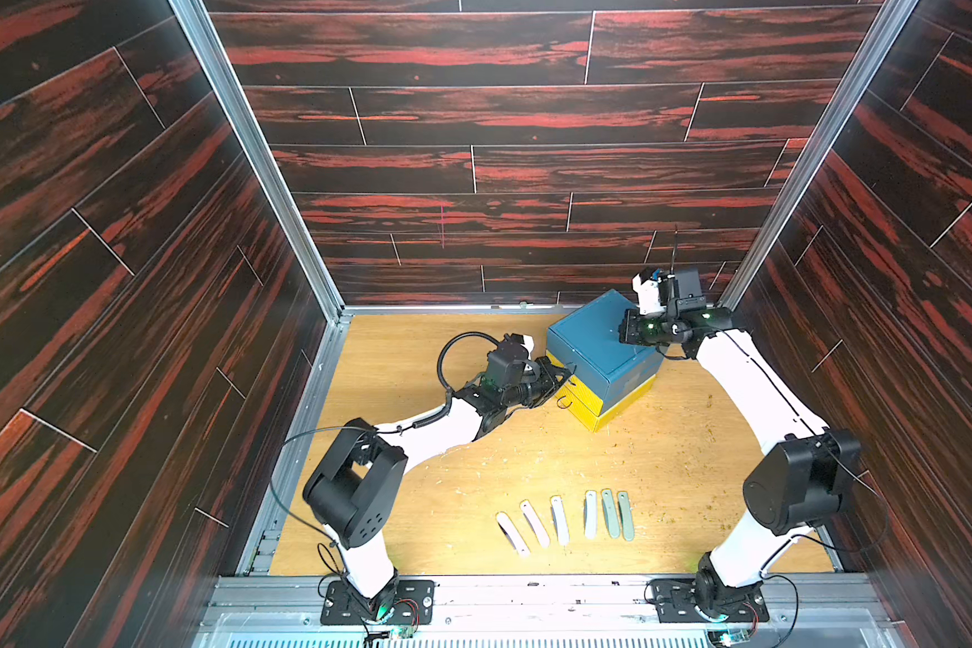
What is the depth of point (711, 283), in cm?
120.5
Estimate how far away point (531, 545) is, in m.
0.817
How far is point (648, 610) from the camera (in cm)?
74.7
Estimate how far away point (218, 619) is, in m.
0.731
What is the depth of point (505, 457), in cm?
93.9
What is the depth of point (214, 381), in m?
0.769
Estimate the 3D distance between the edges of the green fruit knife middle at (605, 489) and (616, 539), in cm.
9.8
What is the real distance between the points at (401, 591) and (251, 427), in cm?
47.2
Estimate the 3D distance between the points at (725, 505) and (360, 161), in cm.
108.6
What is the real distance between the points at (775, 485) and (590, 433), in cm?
51.3
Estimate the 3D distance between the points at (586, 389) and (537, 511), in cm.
27.7
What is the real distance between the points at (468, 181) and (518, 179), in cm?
11.4
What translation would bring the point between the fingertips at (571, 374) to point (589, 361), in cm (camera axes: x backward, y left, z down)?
2.6, -3.2, -2.8
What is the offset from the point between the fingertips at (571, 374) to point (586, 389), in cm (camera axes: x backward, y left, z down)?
-2.3, -3.6, 3.4
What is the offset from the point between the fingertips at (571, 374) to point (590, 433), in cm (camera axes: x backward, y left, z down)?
-11.6, -6.2, 14.7
